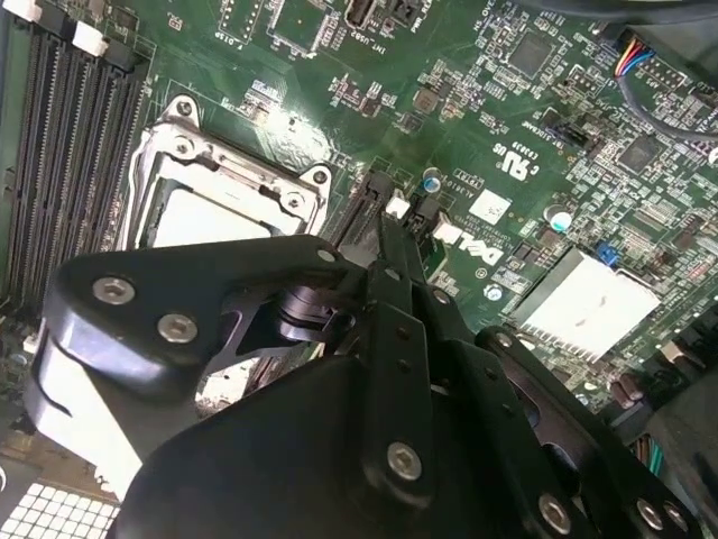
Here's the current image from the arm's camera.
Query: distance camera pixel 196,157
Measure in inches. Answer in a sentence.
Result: The distance from the camera to pixel 196,157 is 6.7in.
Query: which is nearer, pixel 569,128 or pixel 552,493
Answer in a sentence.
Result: Of pixel 569,128 and pixel 552,493, the camera is closer to pixel 552,493.
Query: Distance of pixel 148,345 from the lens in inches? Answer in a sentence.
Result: From the lens, pixel 148,345 is about 2.7in away.
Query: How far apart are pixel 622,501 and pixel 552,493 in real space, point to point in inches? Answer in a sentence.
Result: Between pixel 622,501 and pixel 552,493, the distance is 0.8in.
